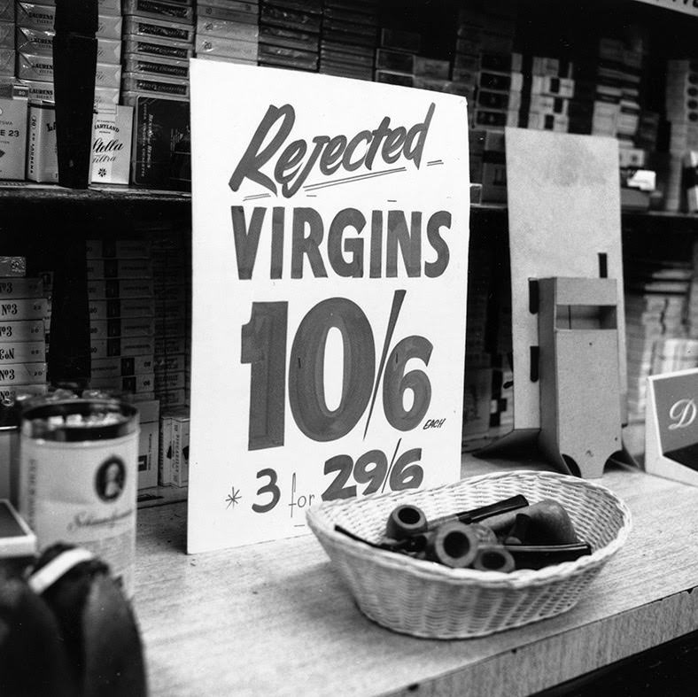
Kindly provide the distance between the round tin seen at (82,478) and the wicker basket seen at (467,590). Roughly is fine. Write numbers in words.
one foot
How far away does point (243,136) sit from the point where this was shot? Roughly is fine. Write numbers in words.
four feet
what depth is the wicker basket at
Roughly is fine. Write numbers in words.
four feet
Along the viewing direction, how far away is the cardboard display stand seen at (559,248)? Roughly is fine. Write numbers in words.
five feet
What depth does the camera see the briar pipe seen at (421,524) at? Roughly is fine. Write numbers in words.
four feet
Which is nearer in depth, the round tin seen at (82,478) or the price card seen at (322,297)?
the round tin
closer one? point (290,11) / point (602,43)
point (290,11)
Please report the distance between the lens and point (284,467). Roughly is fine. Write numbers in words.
four feet
